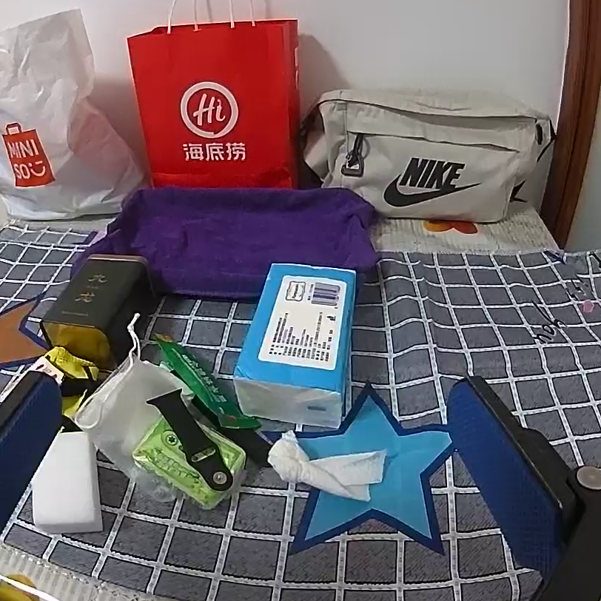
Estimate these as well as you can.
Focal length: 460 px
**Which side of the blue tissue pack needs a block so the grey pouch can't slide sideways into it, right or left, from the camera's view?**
Right

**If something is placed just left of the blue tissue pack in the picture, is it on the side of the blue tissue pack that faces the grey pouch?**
No

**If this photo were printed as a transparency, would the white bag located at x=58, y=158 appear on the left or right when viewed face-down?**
Right

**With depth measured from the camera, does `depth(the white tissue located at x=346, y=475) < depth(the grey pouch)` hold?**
Yes

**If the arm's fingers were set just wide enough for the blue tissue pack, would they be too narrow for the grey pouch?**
Yes

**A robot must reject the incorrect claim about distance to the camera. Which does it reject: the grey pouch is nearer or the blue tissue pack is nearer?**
The grey pouch is nearer

